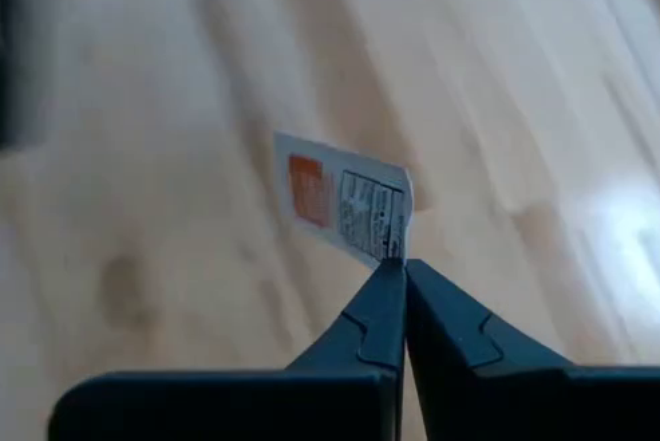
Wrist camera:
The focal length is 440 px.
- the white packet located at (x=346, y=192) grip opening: 2.8 cm
